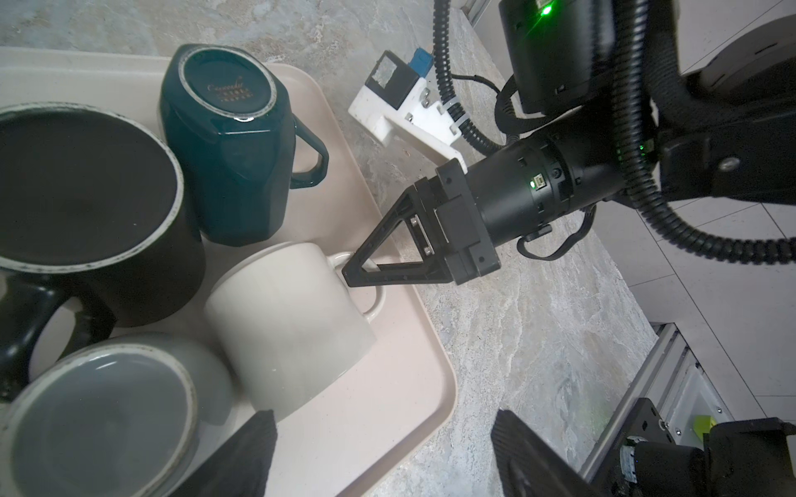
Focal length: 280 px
Operator: Which direction, right or left from the camera's perspective, does the black mug at (x=86, y=206) travel if someone pushes it directly toward the teal mug at (x=228, y=142)?
Robot: Right.
Operator: If a gripper meant to grasp the leftmost of the black mug at (x=86, y=206) or the white mug at (x=284, y=326) in the image slipped onto the other one, which did it end up grasping?
Robot: The white mug.
Operator: If an object sitting exactly at the photo's centre swapped places with the teal mug at (x=228, y=142), which way would the teal mug at (x=228, y=142) move, right or left?
Robot: Right.
